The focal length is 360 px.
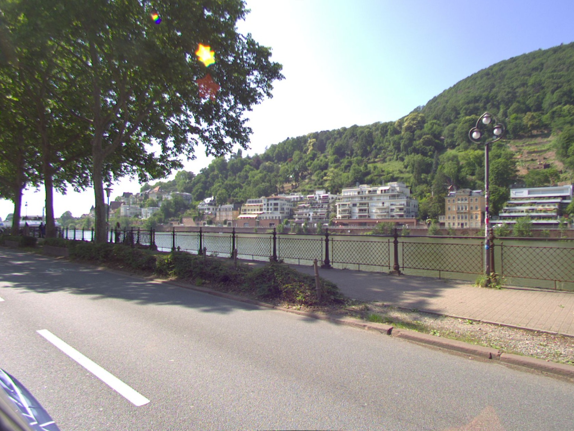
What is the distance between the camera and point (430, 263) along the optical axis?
9.40 m

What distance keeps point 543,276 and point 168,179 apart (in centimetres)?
3022

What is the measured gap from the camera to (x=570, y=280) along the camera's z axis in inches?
288

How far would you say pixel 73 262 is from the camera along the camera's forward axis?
15.7 meters

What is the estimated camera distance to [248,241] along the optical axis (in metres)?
14.5

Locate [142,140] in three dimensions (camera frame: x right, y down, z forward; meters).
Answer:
(-13.71, -6.88, 34.68)

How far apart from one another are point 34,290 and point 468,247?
10.4 m

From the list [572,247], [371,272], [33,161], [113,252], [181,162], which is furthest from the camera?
[33,161]

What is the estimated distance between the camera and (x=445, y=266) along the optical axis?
9.13 metres

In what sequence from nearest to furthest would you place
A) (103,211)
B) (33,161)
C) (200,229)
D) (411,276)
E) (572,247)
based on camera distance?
(572,247), (411,276), (200,229), (103,211), (33,161)

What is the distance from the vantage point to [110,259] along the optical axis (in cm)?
1366

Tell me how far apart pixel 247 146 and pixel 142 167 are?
1215 centimetres

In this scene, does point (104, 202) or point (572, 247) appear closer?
point (572, 247)

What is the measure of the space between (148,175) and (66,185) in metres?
27.6

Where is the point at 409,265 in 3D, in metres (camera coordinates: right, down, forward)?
(3.40, 1.36, 9.83)

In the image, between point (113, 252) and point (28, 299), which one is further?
point (113, 252)

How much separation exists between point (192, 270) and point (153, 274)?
2024mm

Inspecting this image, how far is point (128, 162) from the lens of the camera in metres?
32.9

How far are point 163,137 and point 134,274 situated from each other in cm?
1577

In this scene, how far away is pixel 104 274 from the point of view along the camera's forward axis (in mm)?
11727

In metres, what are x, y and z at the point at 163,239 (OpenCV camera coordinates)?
(-6.57, 1.23, 19.42)

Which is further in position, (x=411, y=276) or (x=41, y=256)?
(x=41, y=256)

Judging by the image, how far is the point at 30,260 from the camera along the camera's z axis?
1641 cm
